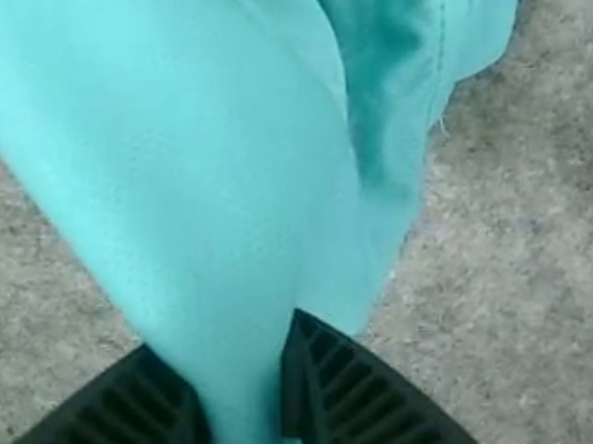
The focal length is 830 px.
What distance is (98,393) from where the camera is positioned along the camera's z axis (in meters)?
0.105

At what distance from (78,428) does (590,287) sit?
0.165 m

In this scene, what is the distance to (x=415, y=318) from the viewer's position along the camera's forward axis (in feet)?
0.757

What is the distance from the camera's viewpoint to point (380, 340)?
233 millimetres

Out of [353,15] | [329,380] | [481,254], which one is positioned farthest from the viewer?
[481,254]

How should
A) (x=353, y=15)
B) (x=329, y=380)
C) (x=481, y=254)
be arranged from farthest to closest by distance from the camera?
(x=481, y=254) → (x=353, y=15) → (x=329, y=380)

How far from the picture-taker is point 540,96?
203 millimetres

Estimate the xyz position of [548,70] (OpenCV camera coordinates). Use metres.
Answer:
(0.062, -0.037, 0.200)

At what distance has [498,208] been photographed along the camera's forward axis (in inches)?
8.50

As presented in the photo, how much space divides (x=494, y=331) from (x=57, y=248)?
12.2cm

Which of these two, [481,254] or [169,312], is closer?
[169,312]

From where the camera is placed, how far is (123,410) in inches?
4.08

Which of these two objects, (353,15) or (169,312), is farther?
(353,15)

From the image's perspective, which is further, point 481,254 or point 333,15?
point 481,254

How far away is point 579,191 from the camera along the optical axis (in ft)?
0.701

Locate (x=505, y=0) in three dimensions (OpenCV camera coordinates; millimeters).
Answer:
(49, -51, 189)

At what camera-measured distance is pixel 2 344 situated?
23.5 cm

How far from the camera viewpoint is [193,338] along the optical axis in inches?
4.67

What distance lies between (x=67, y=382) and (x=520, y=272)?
131 millimetres

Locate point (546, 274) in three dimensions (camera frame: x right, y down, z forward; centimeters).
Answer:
(6.8, 1.4, 22.4)

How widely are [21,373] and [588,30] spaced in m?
0.178

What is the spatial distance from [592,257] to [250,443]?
0.132 m

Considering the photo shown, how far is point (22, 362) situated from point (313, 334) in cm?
14.0
